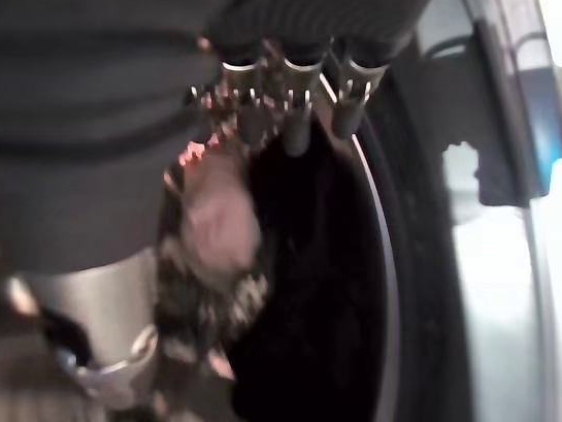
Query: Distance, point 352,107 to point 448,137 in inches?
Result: 2.8 inches
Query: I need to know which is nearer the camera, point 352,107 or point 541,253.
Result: point 352,107
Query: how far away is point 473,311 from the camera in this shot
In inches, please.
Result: 7.7 inches
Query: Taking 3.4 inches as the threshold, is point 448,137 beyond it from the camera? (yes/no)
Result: yes
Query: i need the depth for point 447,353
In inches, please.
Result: 8.1 inches
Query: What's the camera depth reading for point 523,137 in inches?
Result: 6.6 inches
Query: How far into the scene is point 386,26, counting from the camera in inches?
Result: 3.2 inches
